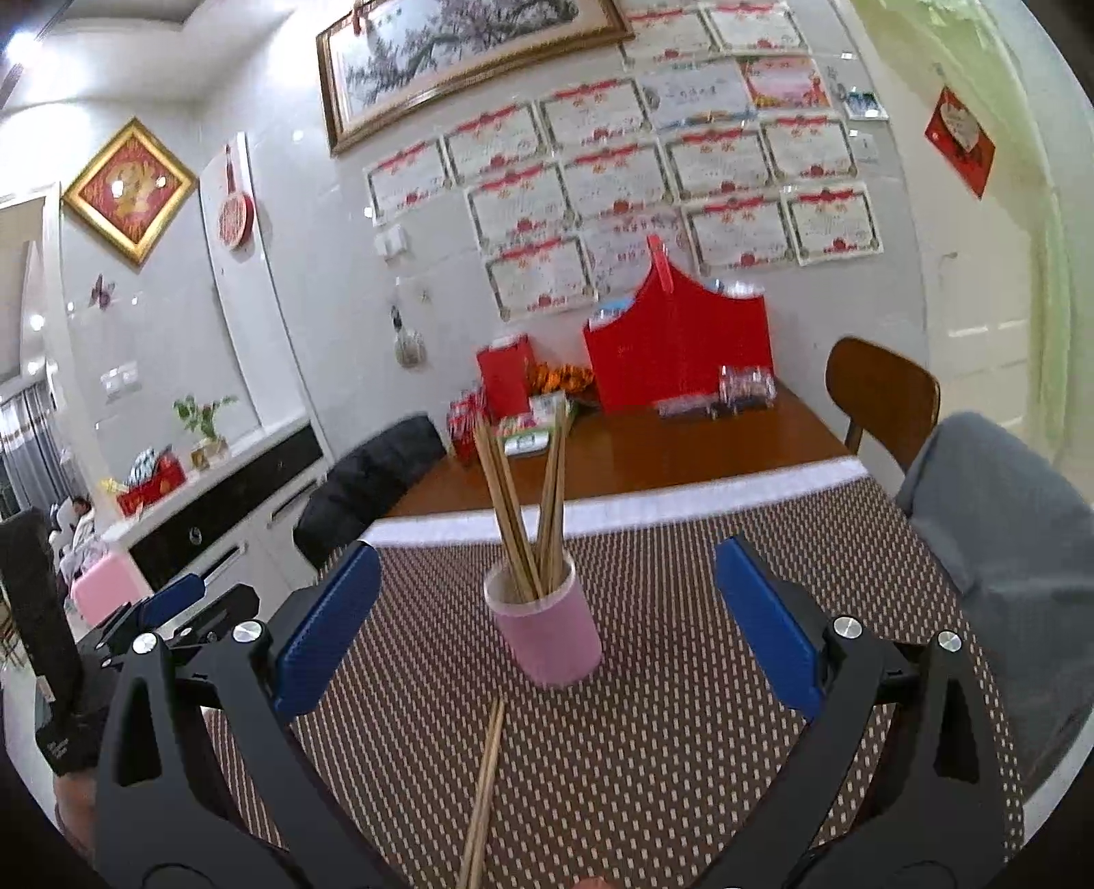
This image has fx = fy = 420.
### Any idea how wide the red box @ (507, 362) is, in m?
0.117 m

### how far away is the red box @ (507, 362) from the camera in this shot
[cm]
102.3 cm

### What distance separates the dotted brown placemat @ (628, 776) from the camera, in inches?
8.9 in

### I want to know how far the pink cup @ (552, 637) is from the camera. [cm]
30.8 cm

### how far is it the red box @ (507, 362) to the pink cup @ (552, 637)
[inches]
31.1 in

